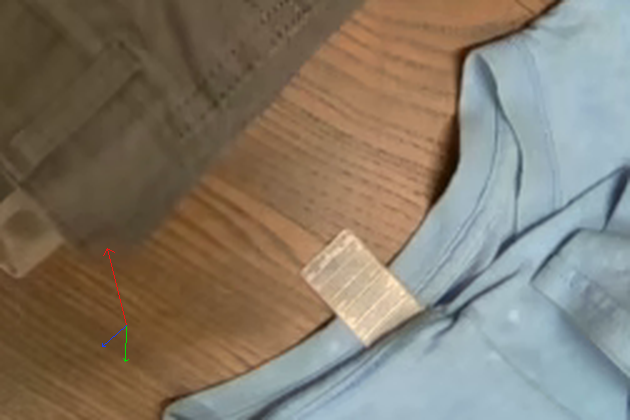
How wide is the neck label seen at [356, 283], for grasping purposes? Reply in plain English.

A gripper closing on the neck label seen at [356, 283] needs an opening of about 1.1 in.

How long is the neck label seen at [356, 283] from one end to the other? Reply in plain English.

Taking its longest dimension, the neck label seen at [356, 283] measures about 1.6 in.

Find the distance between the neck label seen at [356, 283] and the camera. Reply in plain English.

Measured from the camera, the neck label seen at [356, 283] is 12.6 in away.

